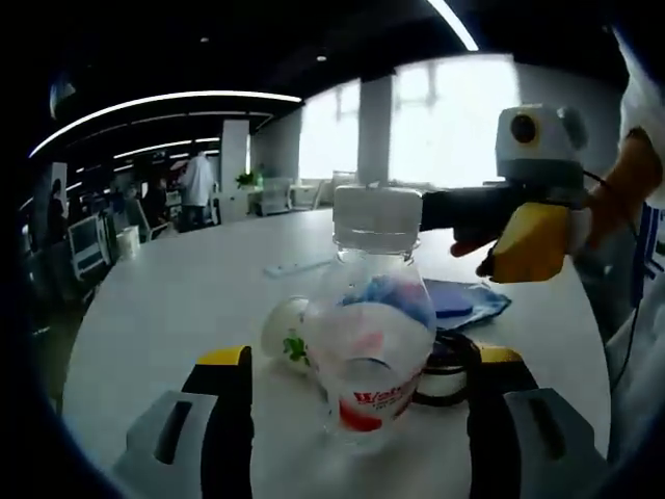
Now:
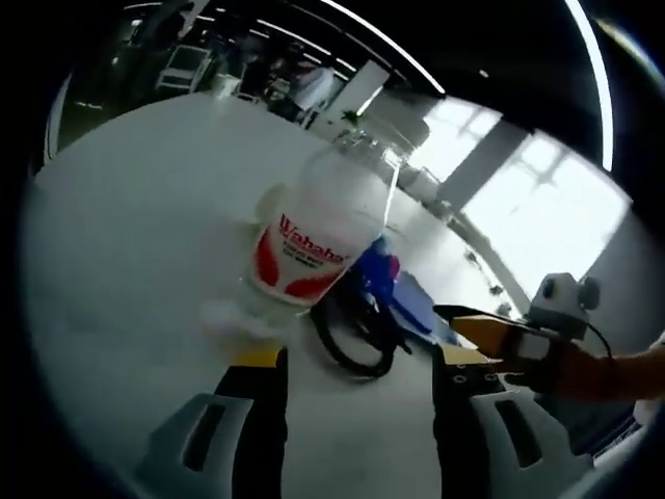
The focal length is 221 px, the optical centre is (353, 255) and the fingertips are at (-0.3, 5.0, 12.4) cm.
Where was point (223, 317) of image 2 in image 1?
[339, 464]
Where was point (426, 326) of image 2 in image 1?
[467, 308]
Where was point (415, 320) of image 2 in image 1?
[457, 312]
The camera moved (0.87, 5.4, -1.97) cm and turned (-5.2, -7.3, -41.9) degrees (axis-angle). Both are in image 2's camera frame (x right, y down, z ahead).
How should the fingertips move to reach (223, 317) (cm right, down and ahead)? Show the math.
Match in image 1: (339, 464)
Lens distortion: too large to triangulate
Estimated depth ≈ 14.3 cm
Right of the camera ≈ -9.9 cm
Down from the camera ≈ 4.8 cm
Offset = (right, down, depth) - fingertips = (-9.9, 4.8, 14.3) - (-0.3, 5.0, 12.4) = (-9.6, -0.2, 1.9) cm
Between the fingers? no
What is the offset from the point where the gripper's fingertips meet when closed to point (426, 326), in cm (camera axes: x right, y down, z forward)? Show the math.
Match in image 1: (467, 308)
Lens distortion: too large to triangulate
Estimated depth ≈ 30.0 cm
Right of the camera ≈ 10.8 cm
Down from the camera ≈ 10.6 cm
Offset = (right, down, depth) - fingertips = (10.8, 10.6, 30.0) - (-0.3, 5.0, 12.4) = (11.1, 5.6, 17.6) cm
Between the fingers? no
